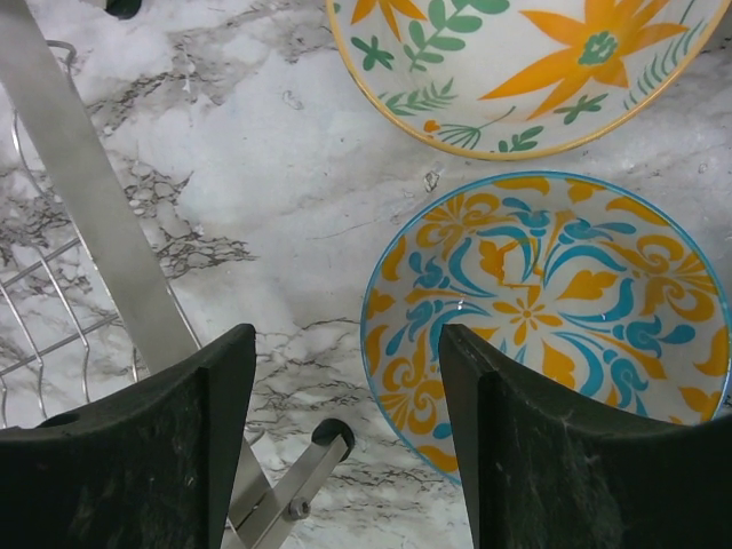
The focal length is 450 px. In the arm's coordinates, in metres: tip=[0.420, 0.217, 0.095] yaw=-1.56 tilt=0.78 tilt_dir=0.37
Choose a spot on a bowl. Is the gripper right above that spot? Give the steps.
Bowl: pixel (580, 280)
Going straight down, the gripper lands at: (368, 316)
Offset right in the picture ≈ 0.078 m
Offset up in the picture ≈ 0.011 m
Picture right, in the arm's axes = (cos(yaw), sin(yaw)) = (cos(-1.56), sin(-1.56)) = (0.011, -1.000)
Picture up, in the arm's axes = (-sin(yaw), cos(yaw)) = (1.000, 0.011)
Move = offset right × picture right + offset up × picture up = 0.078 × (0.011, -1.000) + 0.011 × (1.000, 0.011) = (0.012, -0.078) m
Target = tip + move = (0.420, 0.217) + (0.012, -0.078) = (0.432, 0.139) m
Distance to move = √(0.012² + (-0.078)²) = 0.079 m
Lined up (within 0.02 m)? 0.079 ≥ 0.02, so no
